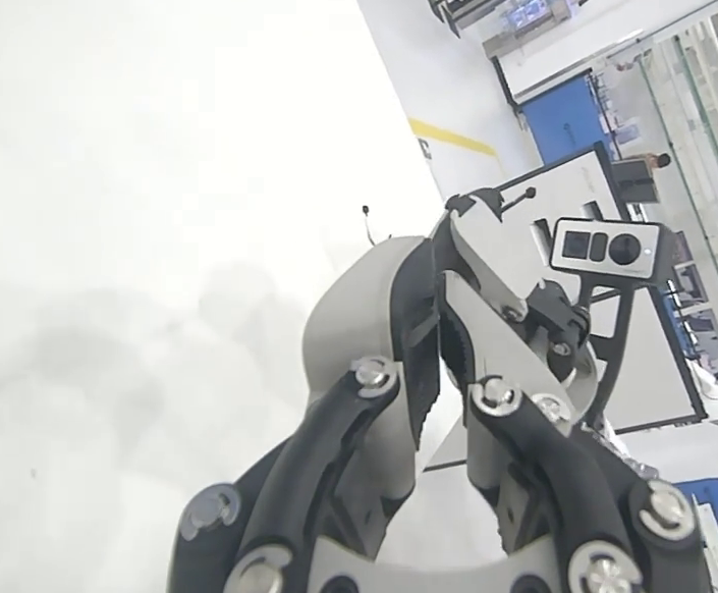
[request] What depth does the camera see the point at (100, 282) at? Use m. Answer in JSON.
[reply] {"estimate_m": 0.227}
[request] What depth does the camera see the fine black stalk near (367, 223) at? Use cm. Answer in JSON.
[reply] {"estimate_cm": 43.2}
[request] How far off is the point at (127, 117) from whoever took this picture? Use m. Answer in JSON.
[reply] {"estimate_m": 0.259}
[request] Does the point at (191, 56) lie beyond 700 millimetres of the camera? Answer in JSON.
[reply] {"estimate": false}
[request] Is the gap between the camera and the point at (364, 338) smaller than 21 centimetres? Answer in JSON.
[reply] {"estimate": true}
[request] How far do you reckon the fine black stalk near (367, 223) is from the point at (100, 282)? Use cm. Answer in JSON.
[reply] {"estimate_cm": 24.8}
